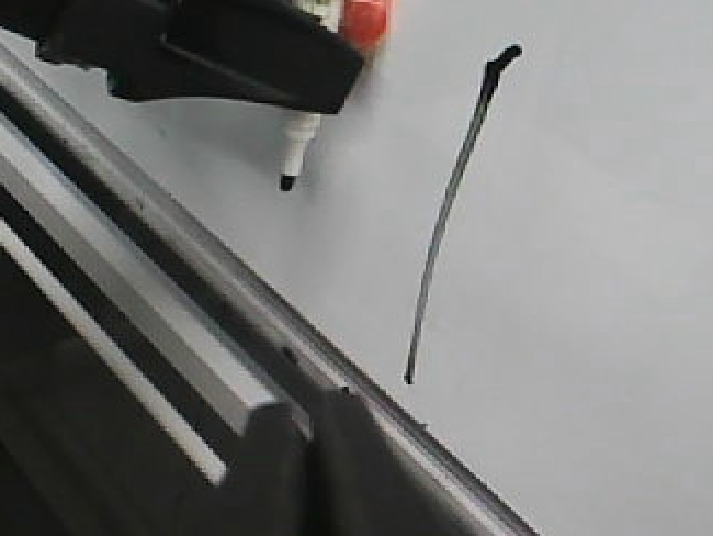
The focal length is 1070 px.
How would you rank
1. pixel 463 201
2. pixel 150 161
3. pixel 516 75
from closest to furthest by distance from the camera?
pixel 516 75 → pixel 463 201 → pixel 150 161

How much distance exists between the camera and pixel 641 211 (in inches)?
11.46

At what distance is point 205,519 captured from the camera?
3.45 inches

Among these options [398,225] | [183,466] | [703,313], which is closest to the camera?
[703,313]

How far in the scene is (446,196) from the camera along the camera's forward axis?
0.341m

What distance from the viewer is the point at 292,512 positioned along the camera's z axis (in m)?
0.092

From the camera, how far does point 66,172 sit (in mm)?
537

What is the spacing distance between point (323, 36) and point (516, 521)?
6.63 inches

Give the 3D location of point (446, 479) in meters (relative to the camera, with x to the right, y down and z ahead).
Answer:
(0.030, 0.072, 0.375)

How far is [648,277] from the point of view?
0.970ft

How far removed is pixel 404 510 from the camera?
0.089 meters

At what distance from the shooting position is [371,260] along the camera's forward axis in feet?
1.225

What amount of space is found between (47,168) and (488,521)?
0.994 ft

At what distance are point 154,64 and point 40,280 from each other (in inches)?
12.05

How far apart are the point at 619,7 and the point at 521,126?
0.155 ft

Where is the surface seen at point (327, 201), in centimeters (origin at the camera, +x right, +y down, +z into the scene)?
(-1.0, -2.4, 38.2)

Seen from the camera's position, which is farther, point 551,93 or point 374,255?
point 374,255

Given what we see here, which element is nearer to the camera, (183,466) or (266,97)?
(266,97)

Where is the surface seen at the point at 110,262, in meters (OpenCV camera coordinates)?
(-0.115, -0.003, 0.498)

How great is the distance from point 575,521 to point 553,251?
3.36 inches

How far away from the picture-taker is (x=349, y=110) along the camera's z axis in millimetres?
362

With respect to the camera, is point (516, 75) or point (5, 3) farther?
point (516, 75)

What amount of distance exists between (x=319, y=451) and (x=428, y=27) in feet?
0.804
